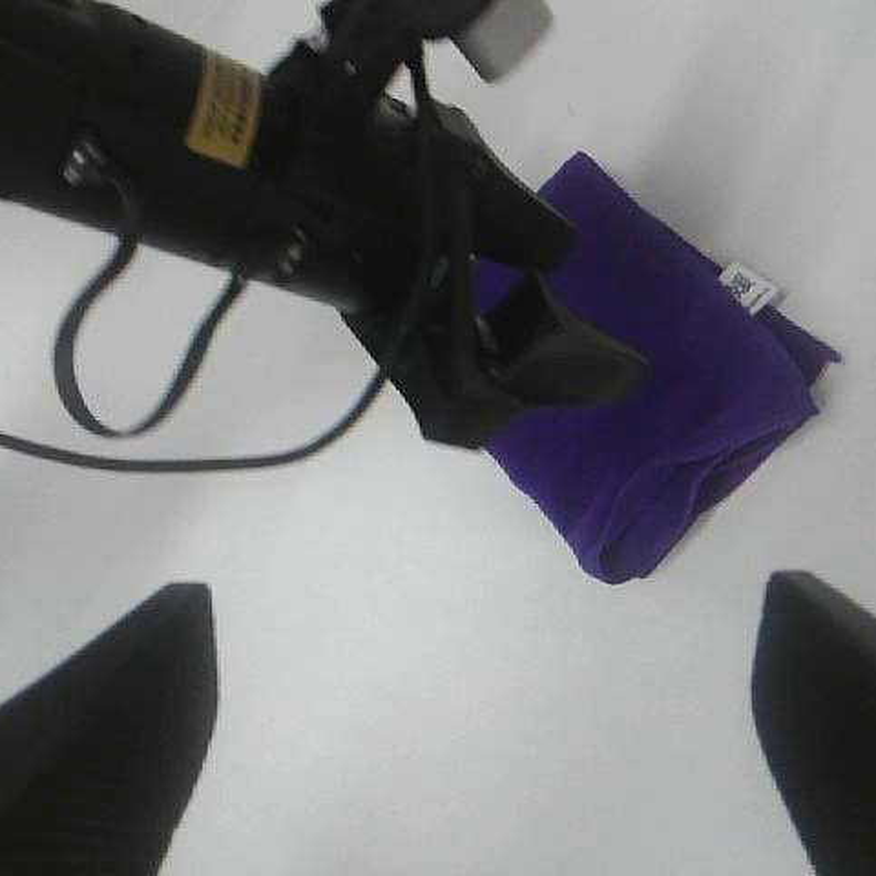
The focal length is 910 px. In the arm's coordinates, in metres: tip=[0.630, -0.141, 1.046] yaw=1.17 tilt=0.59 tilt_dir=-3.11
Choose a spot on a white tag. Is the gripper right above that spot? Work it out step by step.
White tag: pixel (745, 283)
Going straight down, the gripper lands at: (642, 582)
Error right in the picture ≈ 0.048 m
Error up in the picture ≈ 0.129 m
Picture right, in the arm's axes = (cos(yaw), sin(yaw)) = (cos(1.17), sin(1.17)) = (0.390, 0.921)
Picture up, in the arm's axes = (-sin(yaw), cos(yaw)) = (-0.921, 0.390)
Move = error right × picture right + error up × picture up = 0.048 × (0.390, 0.921) + 0.129 × (-0.921, 0.390) = (-0.100, 0.095) m
Target = tip + move = (0.630, -0.141) + (-0.100, 0.095) = (0.530, -0.046) m
Distance to move = √((-0.100)² + 0.095²) = 0.138 m
Lined up (within 0.02 m)? 0.138 ≥ 0.02, so no
